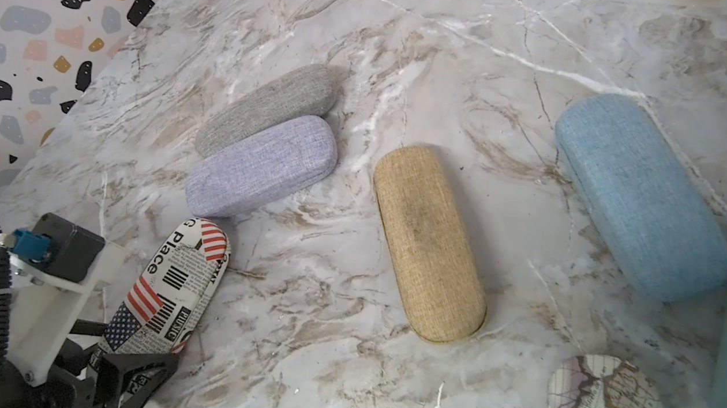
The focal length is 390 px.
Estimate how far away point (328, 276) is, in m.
0.339
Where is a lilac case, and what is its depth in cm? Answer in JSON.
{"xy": [262, 165], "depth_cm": 37.6}
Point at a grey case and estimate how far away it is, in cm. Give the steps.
Location: (268, 107)
Edges: (197, 132), (338, 82)
Size in the image = √((338 - 197)² + (132 - 82)²) = 150 px
Physical size ≈ 15.8 cm
Depth = focal length × physical size / size in the image = 390 × 15.8 / 150 = 41.1 cm
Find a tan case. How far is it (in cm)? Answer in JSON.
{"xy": [426, 242], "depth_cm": 28.9}
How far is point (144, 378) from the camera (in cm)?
30.0
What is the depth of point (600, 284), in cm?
27.9
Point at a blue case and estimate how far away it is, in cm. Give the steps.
Location: (641, 194)
Edges: (583, 100), (698, 294)
Size in the image = √((698 - 583)² + (294 - 100)²) = 226 px
Physical size ≈ 15.4 cm
Depth = focal length × physical size / size in the image = 390 × 15.4 / 226 = 26.6 cm
